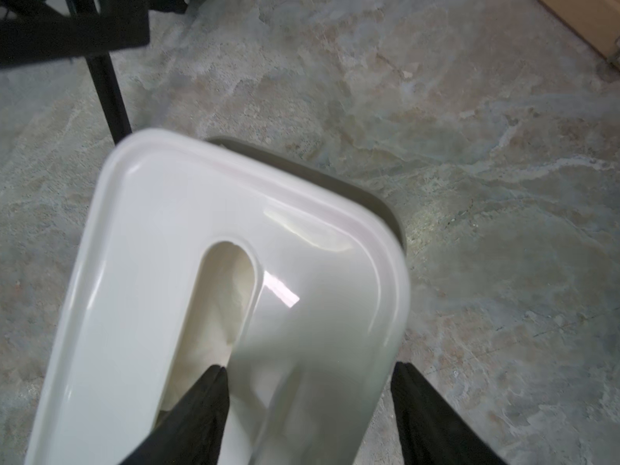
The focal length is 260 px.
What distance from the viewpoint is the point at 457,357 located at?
176mm

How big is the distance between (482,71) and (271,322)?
0.21m

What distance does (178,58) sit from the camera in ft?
0.74

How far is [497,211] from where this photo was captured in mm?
179

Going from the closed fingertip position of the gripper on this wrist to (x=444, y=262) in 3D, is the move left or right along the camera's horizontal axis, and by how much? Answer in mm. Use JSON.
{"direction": "right", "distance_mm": 93}

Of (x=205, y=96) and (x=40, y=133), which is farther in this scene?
(x=40, y=133)

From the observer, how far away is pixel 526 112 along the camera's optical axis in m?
0.18

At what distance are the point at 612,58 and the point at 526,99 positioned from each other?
50 millimetres

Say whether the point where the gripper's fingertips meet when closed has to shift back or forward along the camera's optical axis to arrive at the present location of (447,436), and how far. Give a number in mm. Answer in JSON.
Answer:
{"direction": "back", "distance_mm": 31}

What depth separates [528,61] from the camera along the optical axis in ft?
0.60

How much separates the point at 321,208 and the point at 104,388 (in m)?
0.12

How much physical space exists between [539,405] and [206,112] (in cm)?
30.9

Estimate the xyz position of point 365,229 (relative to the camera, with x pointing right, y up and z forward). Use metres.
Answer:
(0.019, 0.001, 0.088)

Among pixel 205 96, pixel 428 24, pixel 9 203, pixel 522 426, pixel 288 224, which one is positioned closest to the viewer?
pixel 288 224

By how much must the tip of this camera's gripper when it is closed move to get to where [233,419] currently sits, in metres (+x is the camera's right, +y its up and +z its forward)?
(-0.028, -0.015, 0.002)

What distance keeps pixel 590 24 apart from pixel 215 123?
26.3cm

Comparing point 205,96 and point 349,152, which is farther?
point 205,96

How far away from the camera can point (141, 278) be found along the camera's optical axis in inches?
4.06

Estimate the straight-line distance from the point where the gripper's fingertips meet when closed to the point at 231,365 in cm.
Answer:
2.9

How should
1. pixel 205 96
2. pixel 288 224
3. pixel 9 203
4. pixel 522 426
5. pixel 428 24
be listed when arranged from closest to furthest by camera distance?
pixel 288 224
pixel 522 426
pixel 428 24
pixel 205 96
pixel 9 203

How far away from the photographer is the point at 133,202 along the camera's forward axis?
102 mm

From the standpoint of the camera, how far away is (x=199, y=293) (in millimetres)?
106

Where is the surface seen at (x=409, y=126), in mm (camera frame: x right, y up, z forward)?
(73, 73, 192)

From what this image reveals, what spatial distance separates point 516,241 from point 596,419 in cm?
10.8

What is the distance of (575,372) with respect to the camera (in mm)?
166

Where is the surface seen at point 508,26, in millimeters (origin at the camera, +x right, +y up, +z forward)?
(142, 137, 187)

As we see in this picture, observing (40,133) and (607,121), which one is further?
(40,133)
